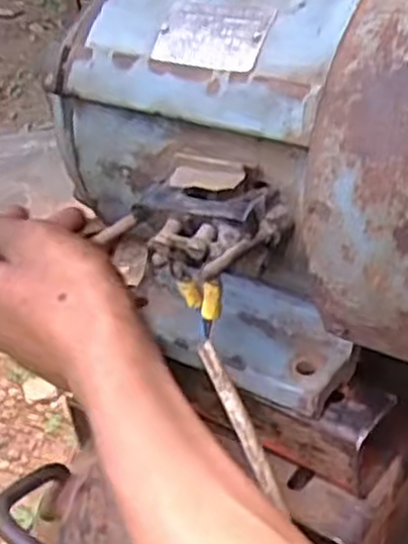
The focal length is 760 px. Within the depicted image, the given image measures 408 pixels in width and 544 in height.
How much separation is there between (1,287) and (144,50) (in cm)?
12.4

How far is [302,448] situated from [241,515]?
8.1 centimetres

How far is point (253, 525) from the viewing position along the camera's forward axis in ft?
0.850

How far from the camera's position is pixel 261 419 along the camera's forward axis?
0.344 m

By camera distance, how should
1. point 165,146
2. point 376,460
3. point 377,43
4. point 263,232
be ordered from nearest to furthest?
point 377,43
point 263,232
point 165,146
point 376,460

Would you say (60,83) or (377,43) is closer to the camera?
(377,43)

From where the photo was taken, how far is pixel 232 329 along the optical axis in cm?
35.9

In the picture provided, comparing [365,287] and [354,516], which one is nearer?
[365,287]

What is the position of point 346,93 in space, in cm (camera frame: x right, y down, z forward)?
(4.7, -5.9, 24.5)

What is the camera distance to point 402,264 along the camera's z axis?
0.245 m

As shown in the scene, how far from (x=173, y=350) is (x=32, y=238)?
82 mm

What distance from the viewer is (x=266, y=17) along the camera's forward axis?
0.284 metres

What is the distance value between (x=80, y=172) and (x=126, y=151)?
3.6 cm

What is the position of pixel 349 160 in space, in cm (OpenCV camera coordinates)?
(4.8, -3.7, 24.5)

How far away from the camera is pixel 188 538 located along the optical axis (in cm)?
25.1

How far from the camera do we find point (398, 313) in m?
0.260

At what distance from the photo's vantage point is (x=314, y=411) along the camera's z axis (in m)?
0.319

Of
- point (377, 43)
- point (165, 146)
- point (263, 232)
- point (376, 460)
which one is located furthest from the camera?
point (376, 460)

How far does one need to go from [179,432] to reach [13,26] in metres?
1.748

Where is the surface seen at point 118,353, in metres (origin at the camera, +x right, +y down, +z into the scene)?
(-0.033, 0.032, 0.313)

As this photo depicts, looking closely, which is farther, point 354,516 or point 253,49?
point 354,516

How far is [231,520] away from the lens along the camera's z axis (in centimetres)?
25.8

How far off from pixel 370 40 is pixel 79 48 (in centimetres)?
13.7
